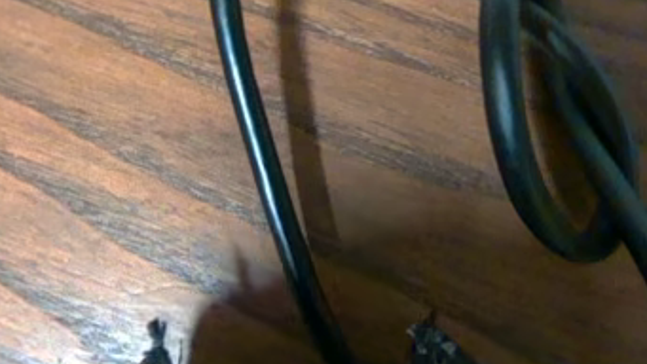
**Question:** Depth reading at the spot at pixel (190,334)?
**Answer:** Approximately 103 millimeters.

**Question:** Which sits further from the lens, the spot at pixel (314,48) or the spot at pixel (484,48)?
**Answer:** The spot at pixel (314,48).

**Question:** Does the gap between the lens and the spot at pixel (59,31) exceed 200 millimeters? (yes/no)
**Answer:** No.

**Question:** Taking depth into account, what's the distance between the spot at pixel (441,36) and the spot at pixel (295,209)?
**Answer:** Approximately 39 millimeters.

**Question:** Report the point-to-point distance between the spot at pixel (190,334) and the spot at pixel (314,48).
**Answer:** Approximately 54 millimeters.

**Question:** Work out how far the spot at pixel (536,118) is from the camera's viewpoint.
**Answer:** Approximately 104 millimeters.

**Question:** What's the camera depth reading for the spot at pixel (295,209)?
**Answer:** Approximately 105 millimeters.

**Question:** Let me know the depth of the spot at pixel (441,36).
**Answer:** Approximately 107 millimeters.

